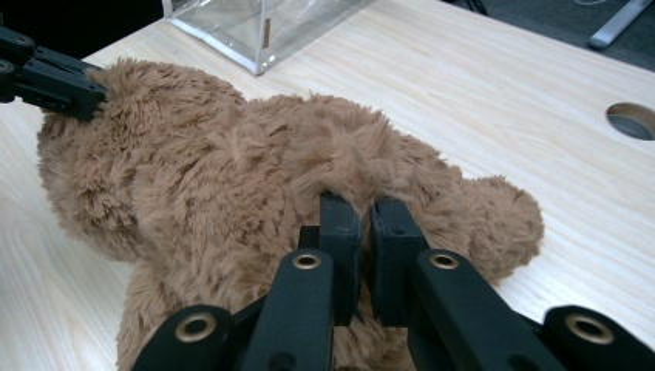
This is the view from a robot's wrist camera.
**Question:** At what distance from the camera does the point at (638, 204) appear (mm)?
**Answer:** around 265 mm

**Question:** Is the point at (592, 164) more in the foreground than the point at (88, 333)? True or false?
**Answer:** false

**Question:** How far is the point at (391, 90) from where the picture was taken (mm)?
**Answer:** around 359 mm

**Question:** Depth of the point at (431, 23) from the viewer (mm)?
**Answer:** around 426 mm

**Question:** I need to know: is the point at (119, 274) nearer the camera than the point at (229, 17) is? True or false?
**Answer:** true

